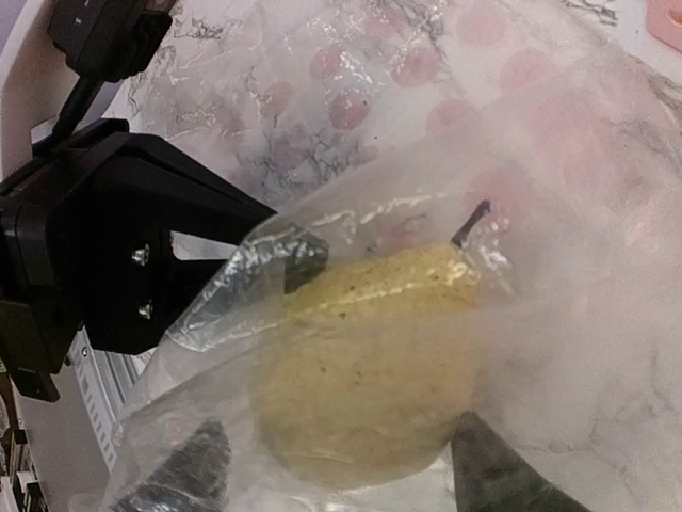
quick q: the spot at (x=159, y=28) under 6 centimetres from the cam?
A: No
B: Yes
A: No
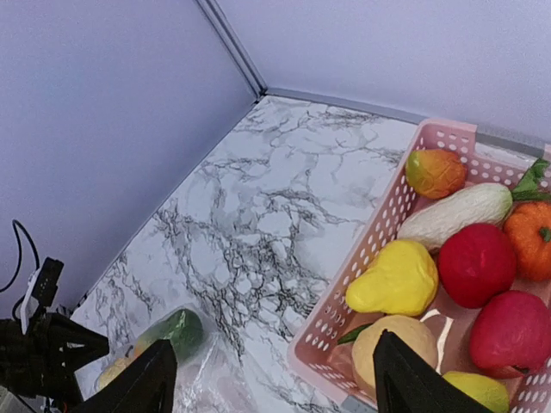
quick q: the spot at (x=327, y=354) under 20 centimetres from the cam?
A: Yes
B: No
B: No
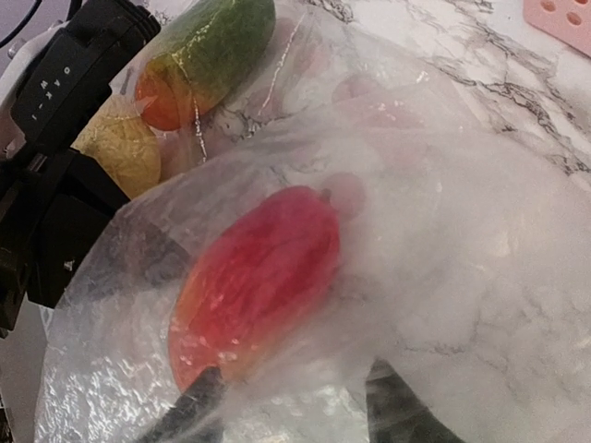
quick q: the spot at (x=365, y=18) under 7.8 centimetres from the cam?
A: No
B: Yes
A: No
